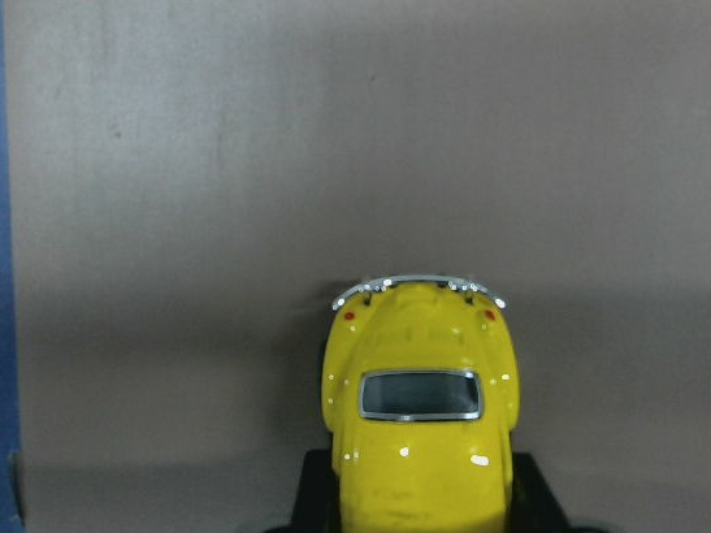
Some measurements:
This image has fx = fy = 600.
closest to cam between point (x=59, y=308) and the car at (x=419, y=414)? the car at (x=419, y=414)
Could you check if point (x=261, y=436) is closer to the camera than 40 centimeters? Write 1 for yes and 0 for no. 1
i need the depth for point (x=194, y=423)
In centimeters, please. about 17.0 centimeters
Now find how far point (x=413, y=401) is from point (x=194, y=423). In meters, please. about 0.071 meters
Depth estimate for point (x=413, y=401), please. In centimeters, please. about 13.1 centimeters
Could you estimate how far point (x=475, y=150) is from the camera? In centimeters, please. about 15.3 centimeters
